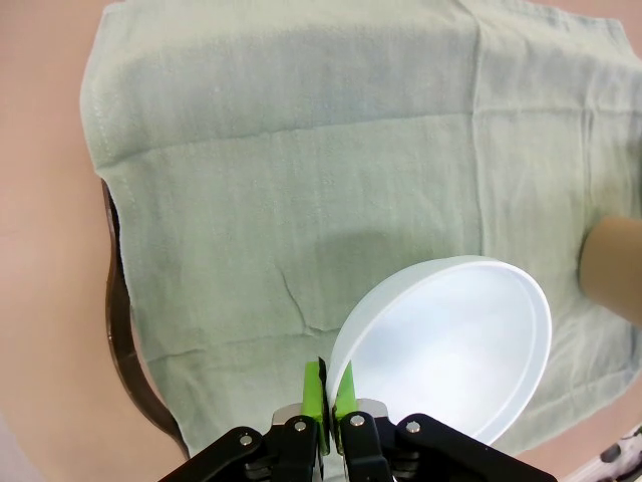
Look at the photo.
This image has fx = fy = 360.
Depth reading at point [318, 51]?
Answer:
0.171 m
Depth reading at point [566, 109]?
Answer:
0.209 m
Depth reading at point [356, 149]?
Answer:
0.185 m
